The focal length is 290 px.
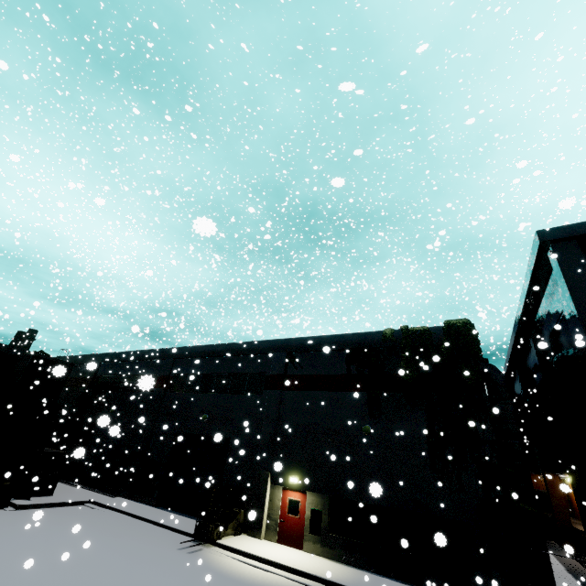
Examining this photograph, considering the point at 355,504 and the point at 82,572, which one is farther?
the point at 355,504

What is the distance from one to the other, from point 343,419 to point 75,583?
1200 cm

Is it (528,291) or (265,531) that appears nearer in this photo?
(265,531)

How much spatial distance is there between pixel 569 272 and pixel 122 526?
2591 centimetres

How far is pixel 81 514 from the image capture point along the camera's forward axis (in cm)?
1655

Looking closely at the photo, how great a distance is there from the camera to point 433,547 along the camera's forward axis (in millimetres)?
12094

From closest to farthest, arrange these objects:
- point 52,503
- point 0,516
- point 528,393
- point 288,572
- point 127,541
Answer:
point 288,572, point 127,541, point 0,516, point 52,503, point 528,393

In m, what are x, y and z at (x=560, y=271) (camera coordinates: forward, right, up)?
(14.38, 13.14, 1.06)

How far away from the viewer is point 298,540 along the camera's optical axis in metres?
14.4

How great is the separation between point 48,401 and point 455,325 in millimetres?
26087

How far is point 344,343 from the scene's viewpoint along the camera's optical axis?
1791cm

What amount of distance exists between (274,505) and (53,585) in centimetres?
953

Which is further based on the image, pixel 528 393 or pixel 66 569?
pixel 528 393

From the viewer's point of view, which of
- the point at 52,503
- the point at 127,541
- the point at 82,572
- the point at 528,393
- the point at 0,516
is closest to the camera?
the point at 82,572

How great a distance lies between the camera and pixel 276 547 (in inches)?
560

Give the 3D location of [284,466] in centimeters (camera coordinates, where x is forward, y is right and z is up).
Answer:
(1639, -49, -971)

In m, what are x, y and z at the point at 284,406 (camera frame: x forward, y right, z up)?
(18.11, -0.54, -6.99)

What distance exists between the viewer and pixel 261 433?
18.0 metres

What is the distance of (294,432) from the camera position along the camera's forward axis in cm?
1702

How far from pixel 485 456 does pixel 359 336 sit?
7968 mm

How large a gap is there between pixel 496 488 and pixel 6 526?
2129 cm

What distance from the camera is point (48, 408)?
20.3 meters

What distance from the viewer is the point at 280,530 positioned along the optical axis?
15008mm
